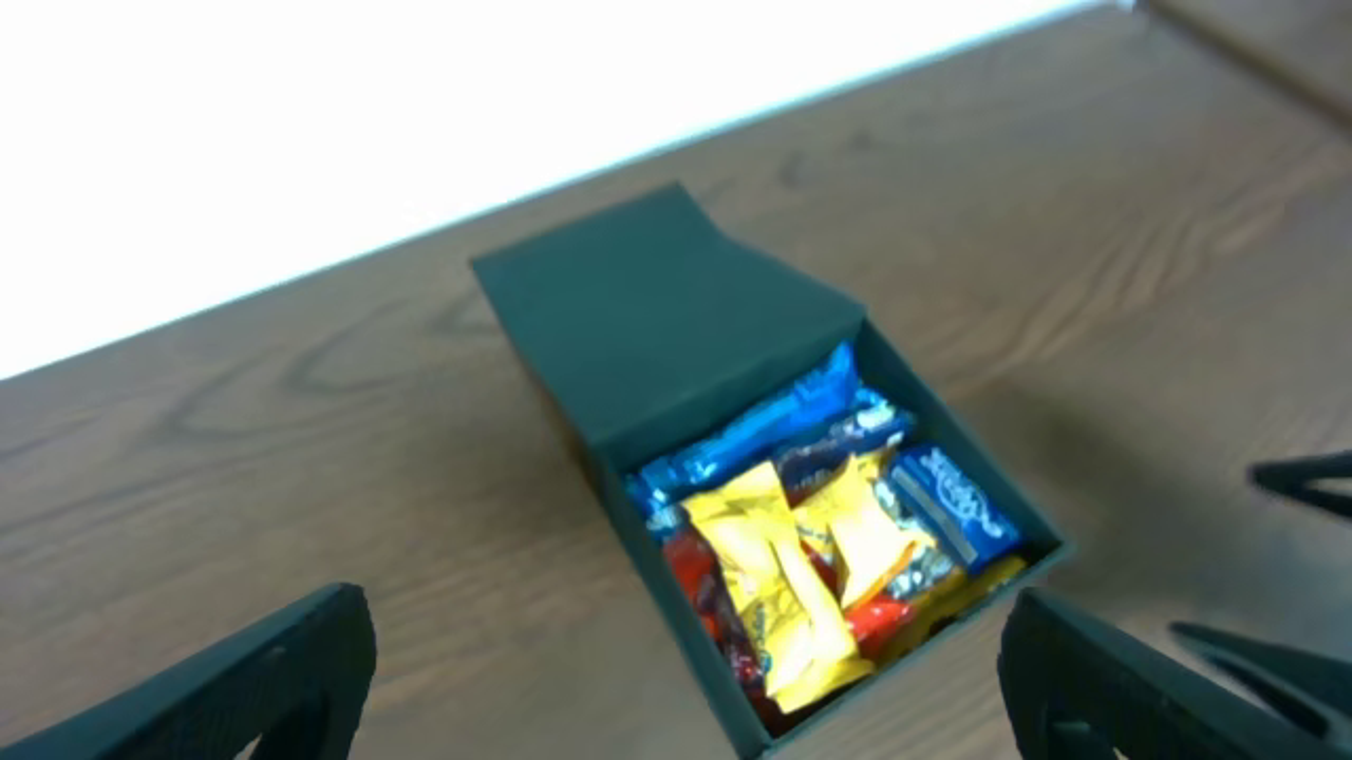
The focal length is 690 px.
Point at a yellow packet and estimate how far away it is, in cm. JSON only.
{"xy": [791, 615], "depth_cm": 33.8}
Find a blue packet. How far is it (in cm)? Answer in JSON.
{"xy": [979, 535], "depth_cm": 37.7}
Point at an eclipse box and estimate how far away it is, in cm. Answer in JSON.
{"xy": [664, 326], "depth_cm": 47.5}
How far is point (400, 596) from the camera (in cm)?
41.4
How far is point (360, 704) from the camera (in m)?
0.094
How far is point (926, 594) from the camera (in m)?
0.383
